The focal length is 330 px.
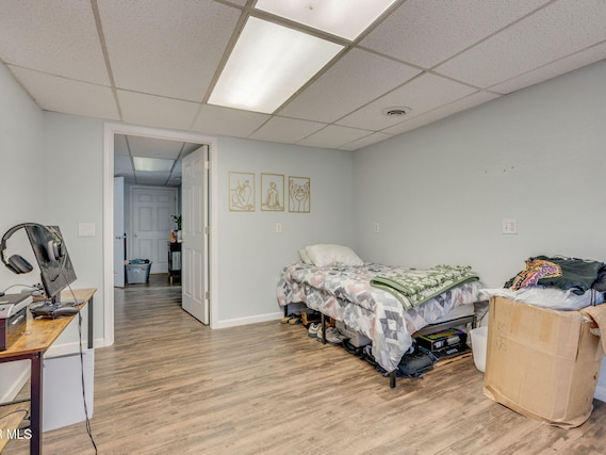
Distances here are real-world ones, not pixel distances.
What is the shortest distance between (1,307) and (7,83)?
5.50ft

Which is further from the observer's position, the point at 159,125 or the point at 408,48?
the point at 159,125

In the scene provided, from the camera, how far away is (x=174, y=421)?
75.6 inches

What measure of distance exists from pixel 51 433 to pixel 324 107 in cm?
274

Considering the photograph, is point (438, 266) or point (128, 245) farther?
point (128, 245)

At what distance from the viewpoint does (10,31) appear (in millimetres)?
1718

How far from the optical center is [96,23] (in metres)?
1.64

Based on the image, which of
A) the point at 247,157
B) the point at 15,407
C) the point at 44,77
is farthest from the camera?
the point at 247,157

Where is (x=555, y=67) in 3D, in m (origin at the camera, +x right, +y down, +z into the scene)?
(1.60, -1.01, 2.01)

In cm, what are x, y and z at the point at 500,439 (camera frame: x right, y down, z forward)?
(103, 111, 167)

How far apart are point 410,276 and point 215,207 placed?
215 centimetres

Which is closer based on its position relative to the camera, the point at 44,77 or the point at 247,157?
the point at 44,77

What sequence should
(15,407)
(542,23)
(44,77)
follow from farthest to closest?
(44,77), (15,407), (542,23)

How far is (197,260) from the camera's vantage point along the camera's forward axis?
12.9ft

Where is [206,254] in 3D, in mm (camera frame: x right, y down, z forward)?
(-1065, 294, 3681)

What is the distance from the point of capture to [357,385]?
2285 mm

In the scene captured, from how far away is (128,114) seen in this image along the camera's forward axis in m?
2.96

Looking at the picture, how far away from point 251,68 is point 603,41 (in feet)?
6.55

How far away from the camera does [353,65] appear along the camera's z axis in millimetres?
2022

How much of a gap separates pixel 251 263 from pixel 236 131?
1.46 m

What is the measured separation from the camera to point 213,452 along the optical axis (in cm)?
165

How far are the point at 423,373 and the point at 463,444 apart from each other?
2.62 feet

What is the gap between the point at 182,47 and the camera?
184 centimetres
